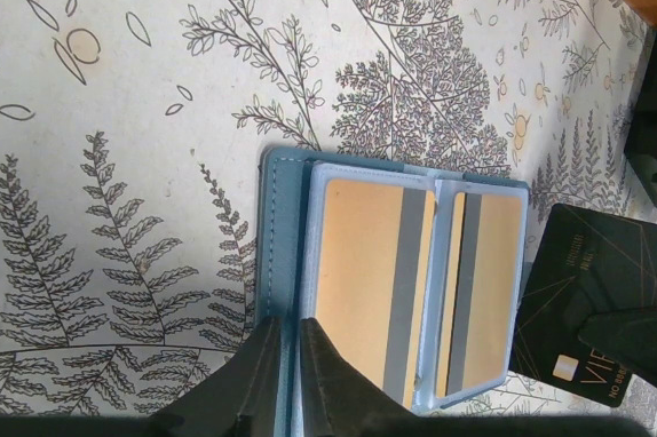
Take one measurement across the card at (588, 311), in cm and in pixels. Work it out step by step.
Real size ≈ 8.3 cm
Endpoints: (562, 388), (620, 218)
Size in the image = sqrt((620 - 562)^2 + (388 - 218)^2) = 180 px
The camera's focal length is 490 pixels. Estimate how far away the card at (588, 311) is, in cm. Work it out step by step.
Distance = focal length * real size / size in the image = 490 * 8.3 / 180 = 22.6 cm
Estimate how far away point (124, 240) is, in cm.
12.2
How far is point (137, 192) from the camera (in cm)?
12.2
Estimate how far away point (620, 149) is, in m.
0.325
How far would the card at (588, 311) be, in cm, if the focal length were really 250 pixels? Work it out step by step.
Distance = focal length * real size / size in the image = 250 * 8.3 / 180 = 11.5 cm
